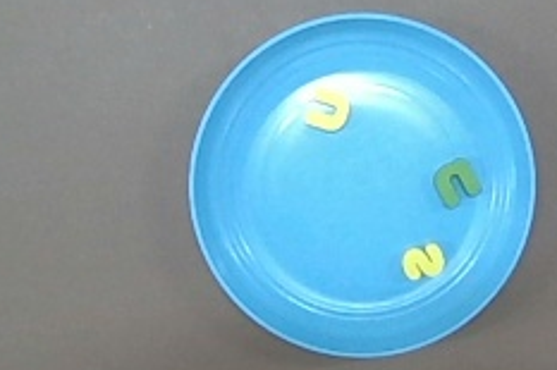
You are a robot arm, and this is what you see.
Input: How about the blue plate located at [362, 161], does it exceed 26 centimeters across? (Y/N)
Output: N
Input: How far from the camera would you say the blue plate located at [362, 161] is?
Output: 548 millimeters
